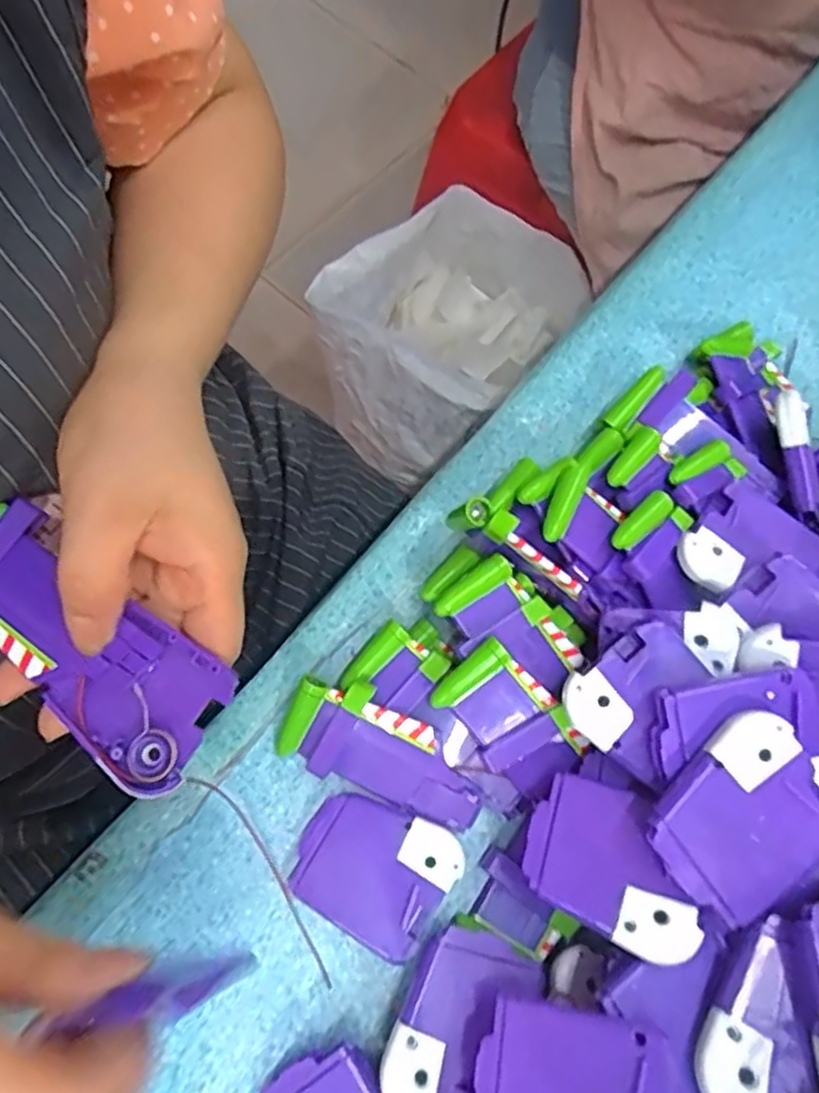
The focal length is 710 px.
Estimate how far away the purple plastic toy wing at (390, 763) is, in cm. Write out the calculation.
Edges: (281, 722), (481, 801)
Real size ≈ 9.3 cm
Size in the image = √((481 - 281)² + (801 - 722)²) = 215 px
Depth = focal length × real size / size in the image = 710 × 9.3 / 215 = 30.7 cm
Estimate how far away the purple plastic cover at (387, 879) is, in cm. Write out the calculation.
Edges: (307, 824), (437, 909)
Real size ≈ 6.4 cm
Size in the image = √((437 - 307)² + (909 - 824)²) = 155 px
Depth = focal length × real size / size in the image = 710 × 6.4 / 155 = 29.3 cm
